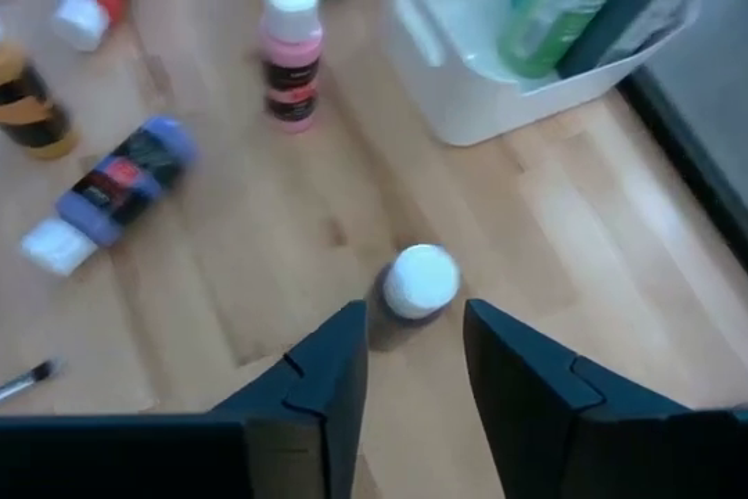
In the camera's image, would moving the white cap at (420, 289) straight to the right head it toward the pink bottle at (291, 22)?
[A] no
[B] yes
A
As a shutter curtain closes across the frame starting from the right, which is hidden last, the white cap at (420, 289) or the pink bottle at (291, 22)?
[A] the pink bottle
[B] the white cap
A
Viewing this photo on a small screen that starts at the top and scrolls down, which of the white cap at (420, 289) or the pink bottle at (291, 22) comes into view last?
[A] the white cap
[B] the pink bottle
A
